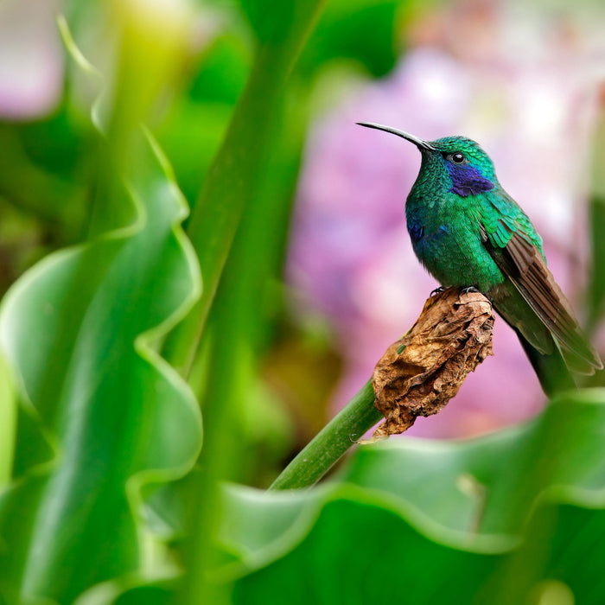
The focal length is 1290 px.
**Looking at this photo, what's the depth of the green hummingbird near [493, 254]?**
0.407 m.

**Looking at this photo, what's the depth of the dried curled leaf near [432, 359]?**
0.347 m.

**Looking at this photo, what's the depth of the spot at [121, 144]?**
0.249 m.

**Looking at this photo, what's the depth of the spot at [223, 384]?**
0.249 m.

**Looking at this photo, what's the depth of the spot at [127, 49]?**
0.240 m.

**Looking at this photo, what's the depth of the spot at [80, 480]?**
0.394 m.

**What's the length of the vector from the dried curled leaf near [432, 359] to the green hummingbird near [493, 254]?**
0.072 m.

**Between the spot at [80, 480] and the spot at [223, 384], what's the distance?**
0.159 m.

